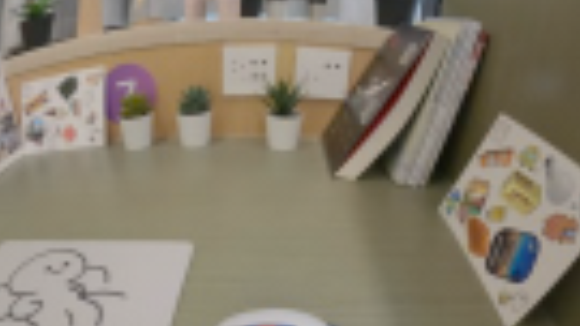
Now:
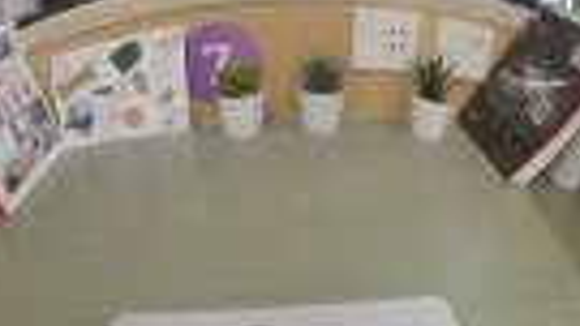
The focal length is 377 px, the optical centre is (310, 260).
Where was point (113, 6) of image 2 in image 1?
[65, 48]
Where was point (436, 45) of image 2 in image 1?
[294, 70]
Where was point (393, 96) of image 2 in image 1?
[260, 118]
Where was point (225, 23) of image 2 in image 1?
[132, 63]
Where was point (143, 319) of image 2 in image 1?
[15, 243]
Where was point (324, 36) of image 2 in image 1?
[201, 70]
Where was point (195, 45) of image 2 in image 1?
[113, 80]
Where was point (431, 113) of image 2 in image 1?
[282, 128]
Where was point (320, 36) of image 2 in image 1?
[198, 71]
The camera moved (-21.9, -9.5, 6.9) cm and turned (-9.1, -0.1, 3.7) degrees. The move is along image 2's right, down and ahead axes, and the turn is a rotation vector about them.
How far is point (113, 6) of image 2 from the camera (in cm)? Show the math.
In image 1: (65, 48)
Lens distortion: too large to triangulate
Estimated depth ≈ 35.4 cm
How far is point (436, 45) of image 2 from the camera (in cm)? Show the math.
In image 1: (294, 70)
Lens distortion: too large to triangulate
Estimated depth ≈ 43.4 cm
